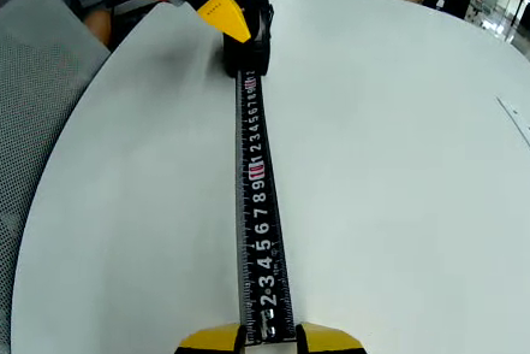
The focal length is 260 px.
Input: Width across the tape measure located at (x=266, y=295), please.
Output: 24mm
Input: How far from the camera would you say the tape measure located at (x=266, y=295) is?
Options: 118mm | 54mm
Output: 118mm
